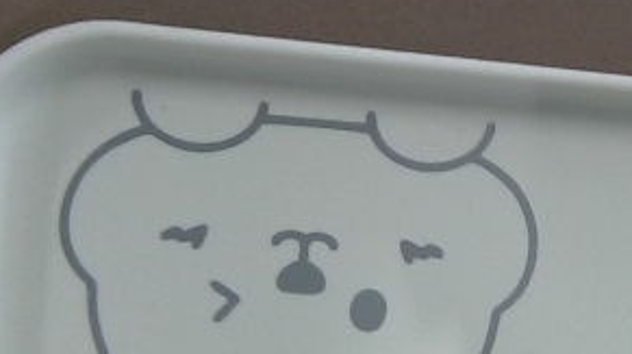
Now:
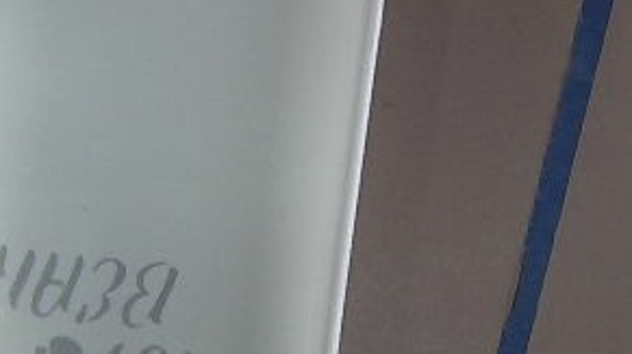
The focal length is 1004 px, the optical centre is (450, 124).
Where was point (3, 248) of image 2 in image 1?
out of view
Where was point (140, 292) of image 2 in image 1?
out of view
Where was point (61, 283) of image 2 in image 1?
out of view
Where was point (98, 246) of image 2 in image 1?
out of view
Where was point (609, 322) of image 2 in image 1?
out of view
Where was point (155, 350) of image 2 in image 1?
out of view
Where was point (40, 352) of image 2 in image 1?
out of view
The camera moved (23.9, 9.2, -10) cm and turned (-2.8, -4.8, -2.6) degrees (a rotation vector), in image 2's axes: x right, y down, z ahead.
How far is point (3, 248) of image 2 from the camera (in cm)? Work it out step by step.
Same point in image 1: out of view, so can't triangulate
Depth ≈ 34.3 cm
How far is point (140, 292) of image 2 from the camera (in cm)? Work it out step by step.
Same point in image 1: out of view, so can't triangulate
Depth ≈ 34.7 cm
